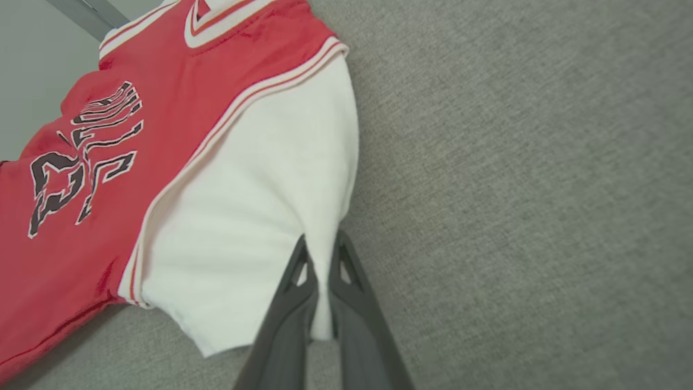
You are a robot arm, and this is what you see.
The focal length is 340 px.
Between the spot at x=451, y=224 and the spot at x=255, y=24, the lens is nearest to the spot at x=451, y=224.
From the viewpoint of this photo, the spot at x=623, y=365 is 92 millimetres away.
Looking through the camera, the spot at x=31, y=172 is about 253 millimetres away.
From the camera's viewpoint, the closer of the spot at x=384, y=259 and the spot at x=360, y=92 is the spot at x=384, y=259.
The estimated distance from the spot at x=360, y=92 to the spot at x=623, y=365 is 132 millimetres.
